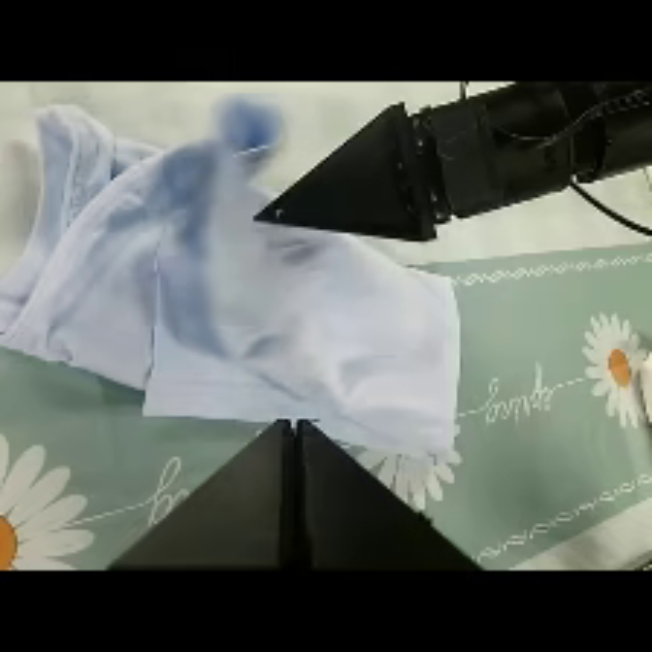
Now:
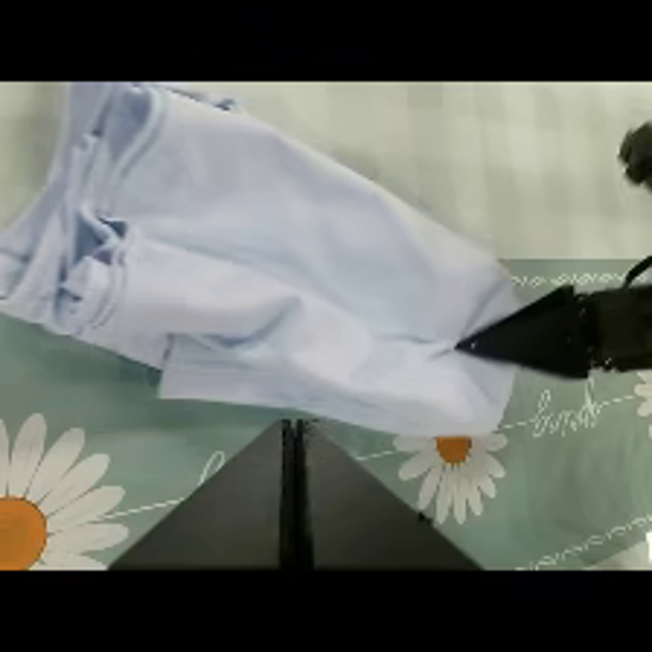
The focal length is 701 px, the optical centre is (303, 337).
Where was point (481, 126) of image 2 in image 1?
hidden
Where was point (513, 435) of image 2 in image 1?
[465, 422]
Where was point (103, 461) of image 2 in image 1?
[64, 474]
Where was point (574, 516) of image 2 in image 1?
[538, 495]
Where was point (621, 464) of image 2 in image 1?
[581, 442]
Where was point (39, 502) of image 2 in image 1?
[7, 513]
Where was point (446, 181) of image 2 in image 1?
hidden
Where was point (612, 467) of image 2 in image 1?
[572, 446]
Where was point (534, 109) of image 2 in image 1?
hidden
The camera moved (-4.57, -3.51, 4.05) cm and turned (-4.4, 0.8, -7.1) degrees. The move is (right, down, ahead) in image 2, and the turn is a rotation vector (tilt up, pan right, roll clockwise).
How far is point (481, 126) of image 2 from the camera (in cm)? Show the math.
Match in image 1: hidden, so can't triangulate
Depth: about 58.3 cm
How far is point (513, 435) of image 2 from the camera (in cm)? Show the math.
Match in image 1: (465, 422)
Lens distortion: small
With the camera's turn undone = (465, 422) rotated by (4.4, -0.8, 7.1) degrees = (445, 386)
Parallax in x = 445 - 513 = -68 px
Pixels from centre = 445 - 303 = 142 px
Depth = (focal length * move right - pixels from centre * move ahead) / parallax = (701 * (-4.57) - 142 * 4.05) / (-68) = (-3203.57 - 575.1) / (-68) = -3778.67 / (-68) = 55.6 cm
